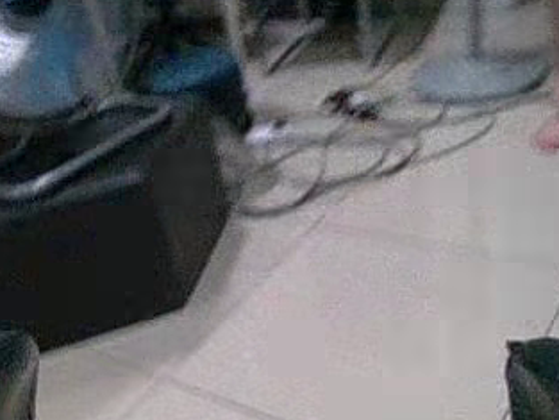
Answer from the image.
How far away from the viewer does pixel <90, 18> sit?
Approximately 128.3 centimetres.
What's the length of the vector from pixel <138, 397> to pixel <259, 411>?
Approximately 21.5 centimetres.
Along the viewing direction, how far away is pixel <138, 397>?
Approximately 118.3 centimetres.
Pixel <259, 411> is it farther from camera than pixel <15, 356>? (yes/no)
Yes.
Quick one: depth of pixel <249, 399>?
Approximately 114.4 centimetres.
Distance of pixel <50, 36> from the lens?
Approximately 124.2 centimetres.
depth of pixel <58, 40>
Approximately 124.8 centimetres.
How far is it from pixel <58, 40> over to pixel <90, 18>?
Approximately 7.2 centimetres.
